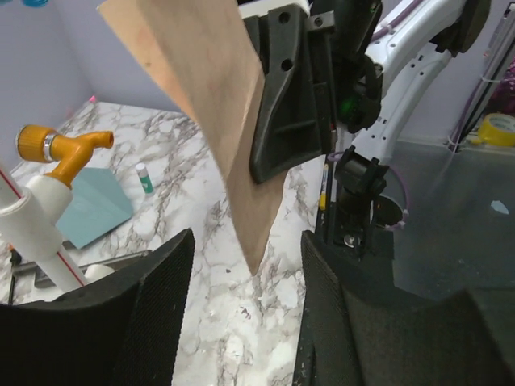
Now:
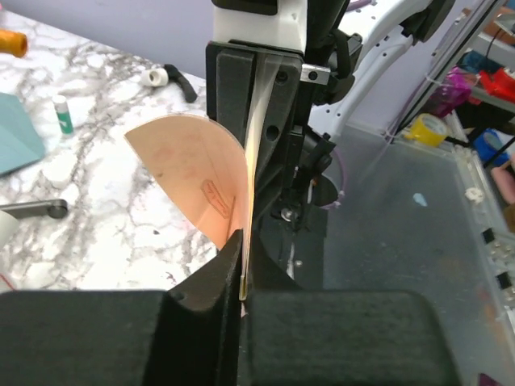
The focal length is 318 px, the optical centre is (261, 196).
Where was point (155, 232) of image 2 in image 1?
[227, 270]
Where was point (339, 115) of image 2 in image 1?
[385, 139]
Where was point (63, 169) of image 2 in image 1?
[148, 223]
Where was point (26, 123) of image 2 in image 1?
[118, 189]
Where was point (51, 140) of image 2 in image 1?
[137, 200]
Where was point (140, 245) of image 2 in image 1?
[216, 283]
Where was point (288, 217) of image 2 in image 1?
[351, 243]
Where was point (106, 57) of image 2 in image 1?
[174, 122]
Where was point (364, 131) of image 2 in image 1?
[424, 144]
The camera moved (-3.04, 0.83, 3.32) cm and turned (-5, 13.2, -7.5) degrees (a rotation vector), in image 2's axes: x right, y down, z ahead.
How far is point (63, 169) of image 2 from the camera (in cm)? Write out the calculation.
Same point in image 1: (148, 223)
Lens distortion: small
Without the rotation = (148, 223) rotated by (5, -13.2, 7.5) degrees = (56, 175)
Shift in x = 56 - 63 = -7 px, too small to triangulate
Depth: about 53.0 cm
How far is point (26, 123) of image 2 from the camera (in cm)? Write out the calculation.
Same point in image 1: (118, 189)
Lens distortion: small
Without the rotation = (118, 189) rotated by (5, -13.2, 7.5) degrees = (21, 131)
Shift in y = 131 - 123 = 8 px, too small to triangulate
Depth: about 54.4 cm
